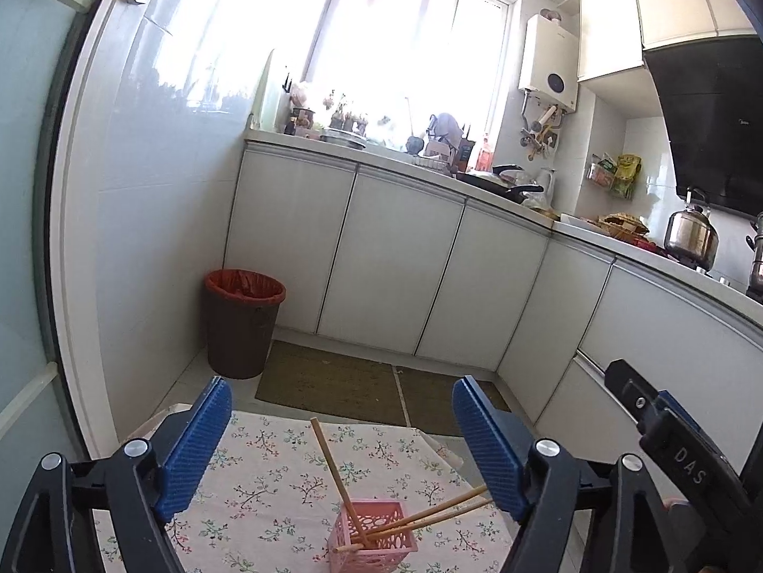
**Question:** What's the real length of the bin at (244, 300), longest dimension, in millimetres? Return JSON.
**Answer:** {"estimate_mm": 368}

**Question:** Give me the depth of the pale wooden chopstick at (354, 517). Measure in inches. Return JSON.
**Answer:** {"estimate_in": 12.1}

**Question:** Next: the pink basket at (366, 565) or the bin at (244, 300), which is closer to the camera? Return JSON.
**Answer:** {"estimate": "pink basket"}

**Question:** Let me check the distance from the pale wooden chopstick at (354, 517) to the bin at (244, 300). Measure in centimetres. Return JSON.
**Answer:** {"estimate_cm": 69.1}

